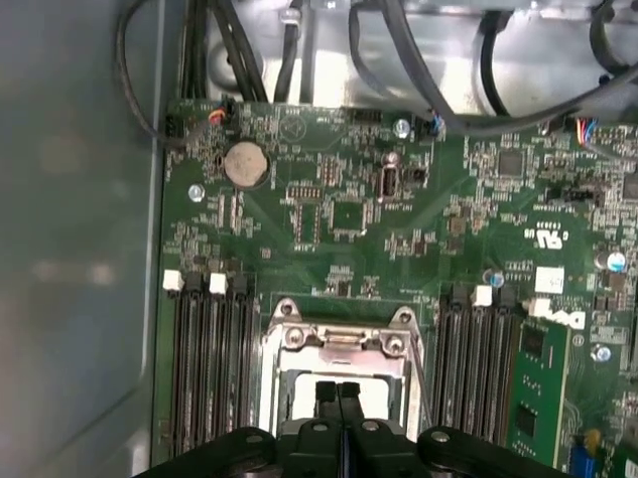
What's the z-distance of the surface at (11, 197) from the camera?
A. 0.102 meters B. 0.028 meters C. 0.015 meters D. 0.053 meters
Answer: A.
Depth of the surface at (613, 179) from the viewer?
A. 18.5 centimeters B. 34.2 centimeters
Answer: A.
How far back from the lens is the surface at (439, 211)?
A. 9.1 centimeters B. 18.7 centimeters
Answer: B.
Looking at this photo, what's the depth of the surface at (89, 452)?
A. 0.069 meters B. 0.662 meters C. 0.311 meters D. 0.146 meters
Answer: D.
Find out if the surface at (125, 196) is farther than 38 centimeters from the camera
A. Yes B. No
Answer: B.
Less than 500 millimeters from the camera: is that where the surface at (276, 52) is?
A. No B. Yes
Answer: B.
